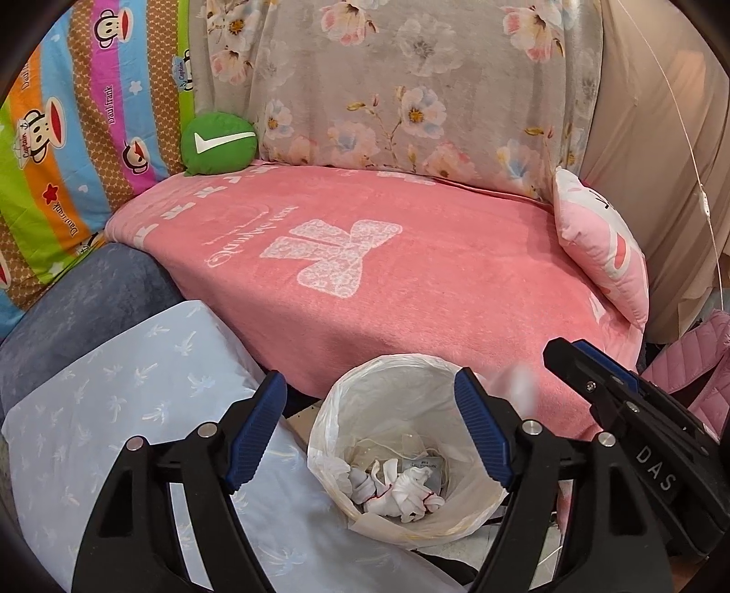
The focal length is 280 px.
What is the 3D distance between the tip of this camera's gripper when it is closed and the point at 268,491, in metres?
0.239

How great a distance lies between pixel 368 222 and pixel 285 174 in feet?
1.555

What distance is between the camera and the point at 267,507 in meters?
0.226

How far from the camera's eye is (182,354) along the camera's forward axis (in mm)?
372

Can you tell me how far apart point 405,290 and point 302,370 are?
0.787ft

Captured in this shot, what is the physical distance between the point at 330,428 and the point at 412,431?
225 millimetres

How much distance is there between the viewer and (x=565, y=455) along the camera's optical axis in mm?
63

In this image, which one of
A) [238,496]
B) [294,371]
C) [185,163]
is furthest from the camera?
[185,163]

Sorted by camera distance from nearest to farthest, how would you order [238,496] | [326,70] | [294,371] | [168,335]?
1. [238,496]
2. [168,335]
3. [294,371]
4. [326,70]

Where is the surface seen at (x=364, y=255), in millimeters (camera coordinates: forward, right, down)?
(523, -12, -81)

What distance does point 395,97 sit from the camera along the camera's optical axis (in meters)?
0.713

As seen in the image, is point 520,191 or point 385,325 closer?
point 385,325

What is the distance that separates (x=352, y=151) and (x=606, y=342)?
3.266 ft

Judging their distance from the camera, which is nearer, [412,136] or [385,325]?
[385,325]

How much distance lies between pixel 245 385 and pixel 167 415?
0.131 metres

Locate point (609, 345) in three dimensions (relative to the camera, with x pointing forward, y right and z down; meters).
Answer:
(0.503, 0.592, 0.117)

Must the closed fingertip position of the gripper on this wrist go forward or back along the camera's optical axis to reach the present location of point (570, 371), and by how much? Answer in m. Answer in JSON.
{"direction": "back", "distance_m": 0.021}

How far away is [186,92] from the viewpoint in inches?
29.11

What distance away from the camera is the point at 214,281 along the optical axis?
485 millimetres

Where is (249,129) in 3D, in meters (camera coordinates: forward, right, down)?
(0.973, -0.527, -0.730)

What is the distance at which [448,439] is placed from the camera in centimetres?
42.7

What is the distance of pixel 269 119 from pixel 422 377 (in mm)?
1078

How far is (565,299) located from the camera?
450 millimetres

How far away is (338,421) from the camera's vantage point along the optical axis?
306 mm

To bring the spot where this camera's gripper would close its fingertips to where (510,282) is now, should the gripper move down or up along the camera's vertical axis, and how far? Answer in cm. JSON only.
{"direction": "up", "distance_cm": 6.5}

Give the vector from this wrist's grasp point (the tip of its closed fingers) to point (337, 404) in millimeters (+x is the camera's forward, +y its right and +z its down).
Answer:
(184, -40, 91)

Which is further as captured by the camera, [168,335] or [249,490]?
[168,335]
